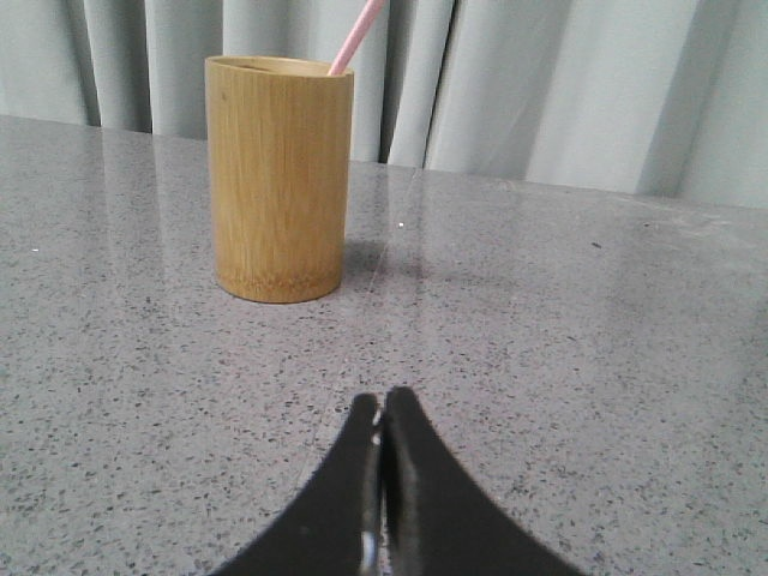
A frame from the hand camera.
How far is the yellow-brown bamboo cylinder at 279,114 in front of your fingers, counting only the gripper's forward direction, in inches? ~8.2 inches
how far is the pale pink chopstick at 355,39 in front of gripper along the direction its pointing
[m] ~0.226 meters
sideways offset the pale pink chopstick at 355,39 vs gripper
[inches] left: 0.7 inches
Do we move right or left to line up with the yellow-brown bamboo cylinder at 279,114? left
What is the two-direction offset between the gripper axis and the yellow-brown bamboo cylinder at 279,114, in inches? left: 2.2 inches, then up: 1.6 inches
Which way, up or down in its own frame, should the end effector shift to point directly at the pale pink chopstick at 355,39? up
